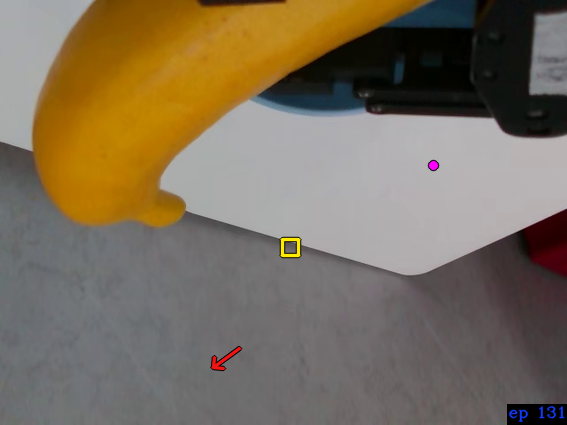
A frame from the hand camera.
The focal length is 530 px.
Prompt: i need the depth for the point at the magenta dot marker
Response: Around 559 mm.

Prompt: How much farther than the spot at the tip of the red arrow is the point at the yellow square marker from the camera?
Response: Around 154 mm.

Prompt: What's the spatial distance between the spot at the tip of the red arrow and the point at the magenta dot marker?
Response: Around 311 mm.

